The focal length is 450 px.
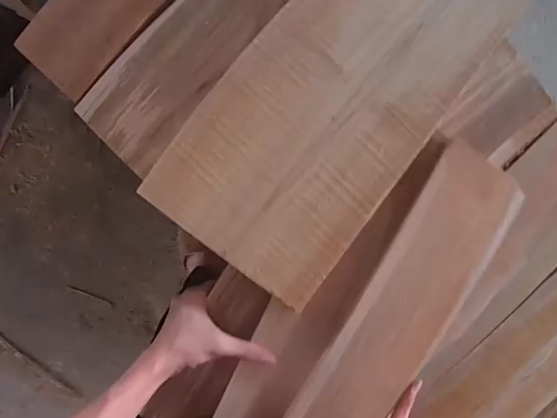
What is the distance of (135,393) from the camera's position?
427 mm

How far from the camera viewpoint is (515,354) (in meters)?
0.648

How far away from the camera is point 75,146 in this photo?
47.42 inches

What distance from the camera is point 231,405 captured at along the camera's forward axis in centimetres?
50.8

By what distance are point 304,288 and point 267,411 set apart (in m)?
0.163

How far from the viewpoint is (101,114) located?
538 mm

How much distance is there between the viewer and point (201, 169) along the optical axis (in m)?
0.491

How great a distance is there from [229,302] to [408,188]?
0.258m

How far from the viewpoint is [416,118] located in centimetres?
48.8

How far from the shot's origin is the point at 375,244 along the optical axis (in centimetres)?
53.4

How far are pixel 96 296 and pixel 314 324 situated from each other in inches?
35.81

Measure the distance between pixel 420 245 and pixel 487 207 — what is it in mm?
102

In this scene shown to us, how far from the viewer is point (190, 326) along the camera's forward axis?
0.493m

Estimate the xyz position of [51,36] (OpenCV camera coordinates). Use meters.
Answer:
(-0.306, -0.244, 0.528)

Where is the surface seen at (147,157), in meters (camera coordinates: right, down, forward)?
(-0.163, -0.067, 0.550)

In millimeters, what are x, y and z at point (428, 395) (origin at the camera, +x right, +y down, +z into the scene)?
(230, 282, 623)
